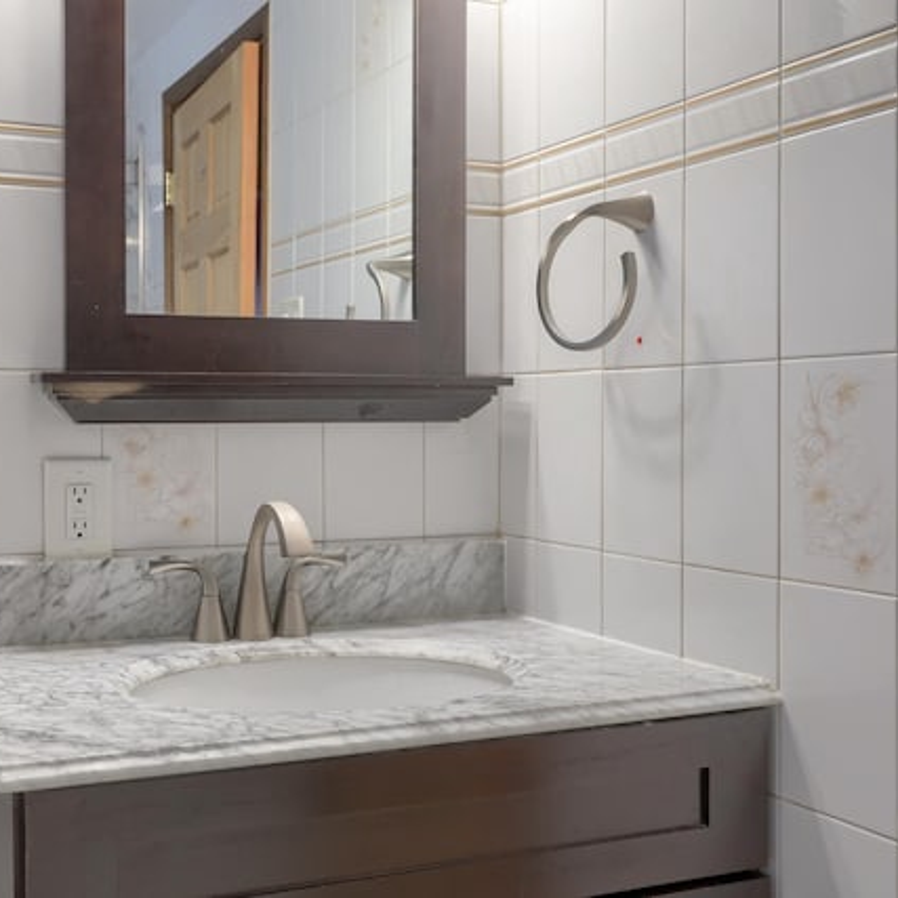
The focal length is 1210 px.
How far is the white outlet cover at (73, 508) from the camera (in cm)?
162.8
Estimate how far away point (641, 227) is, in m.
1.521
